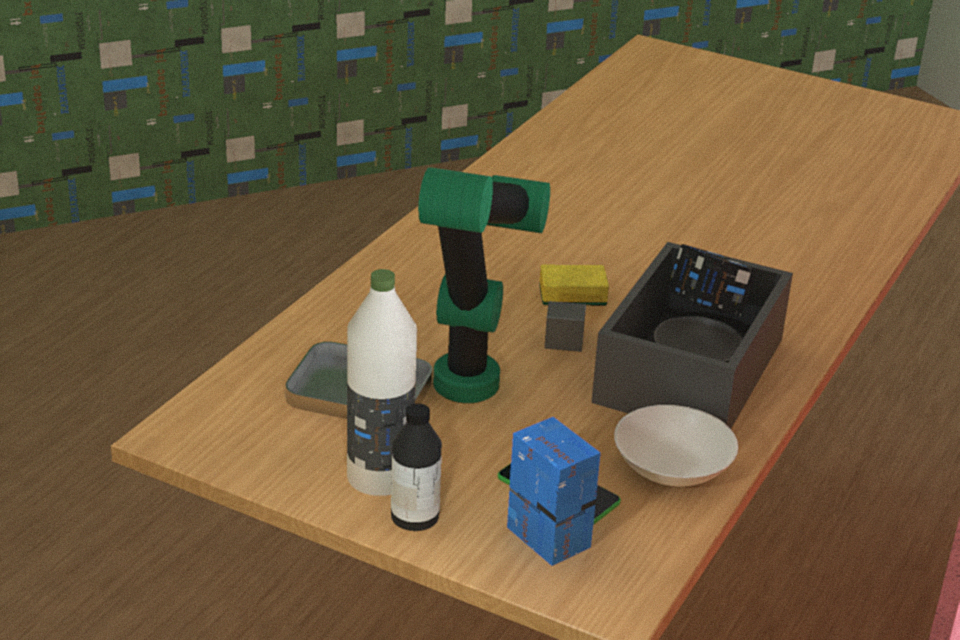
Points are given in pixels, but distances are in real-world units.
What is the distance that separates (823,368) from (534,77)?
2651mm

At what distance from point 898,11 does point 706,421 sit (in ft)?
11.637

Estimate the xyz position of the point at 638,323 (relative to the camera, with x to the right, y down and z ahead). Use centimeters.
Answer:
(23.7, 0.5, 244.0)

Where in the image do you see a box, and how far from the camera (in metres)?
(711, 280), 2.369 metres

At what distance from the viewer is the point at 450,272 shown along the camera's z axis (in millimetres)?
2201

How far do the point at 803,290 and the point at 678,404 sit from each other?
47.0 centimetres

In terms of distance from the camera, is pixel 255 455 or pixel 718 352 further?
pixel 718 352

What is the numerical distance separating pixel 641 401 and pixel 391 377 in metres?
0.431

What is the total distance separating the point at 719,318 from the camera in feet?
8.335

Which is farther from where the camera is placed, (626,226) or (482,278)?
(626,226)

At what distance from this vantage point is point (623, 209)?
2872 millimetres

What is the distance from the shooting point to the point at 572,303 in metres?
2.482

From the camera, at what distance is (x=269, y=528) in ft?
11.369

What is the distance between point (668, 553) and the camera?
6.821ft

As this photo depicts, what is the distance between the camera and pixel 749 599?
3.339 m

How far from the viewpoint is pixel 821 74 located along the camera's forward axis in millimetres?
5435

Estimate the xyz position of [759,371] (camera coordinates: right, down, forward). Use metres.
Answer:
(0.412, 0.076, 2.412)

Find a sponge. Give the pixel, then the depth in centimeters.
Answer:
(574,284), 256.9 centimeters
